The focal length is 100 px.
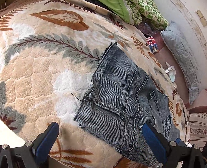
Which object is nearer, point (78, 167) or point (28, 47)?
point (78, 167)

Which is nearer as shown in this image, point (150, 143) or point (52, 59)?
point (150, 143)

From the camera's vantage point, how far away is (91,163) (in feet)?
0.37

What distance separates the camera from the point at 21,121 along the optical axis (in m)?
0.09

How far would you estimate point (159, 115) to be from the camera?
0.25 m

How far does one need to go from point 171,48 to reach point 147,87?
0.53 metres

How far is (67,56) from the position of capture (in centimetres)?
16.1

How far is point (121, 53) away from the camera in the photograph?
18.7 centimetres

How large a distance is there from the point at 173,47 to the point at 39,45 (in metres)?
0.70

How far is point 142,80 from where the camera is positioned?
20.2 centimetres

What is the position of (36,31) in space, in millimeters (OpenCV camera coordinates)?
(-131, -110, 141)

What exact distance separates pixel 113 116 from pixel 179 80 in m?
0.81

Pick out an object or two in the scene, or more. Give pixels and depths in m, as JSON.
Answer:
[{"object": "leaf-print blanket", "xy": [28, 74], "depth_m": 0.111}]

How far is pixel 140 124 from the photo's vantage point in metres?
0.15

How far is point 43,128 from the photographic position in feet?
0.33

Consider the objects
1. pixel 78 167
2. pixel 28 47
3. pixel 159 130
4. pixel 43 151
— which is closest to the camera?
pixel 43 151

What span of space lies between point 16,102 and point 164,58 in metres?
0.81

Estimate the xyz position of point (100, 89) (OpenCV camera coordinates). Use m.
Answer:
(-0.004, 0.008, 0.146)
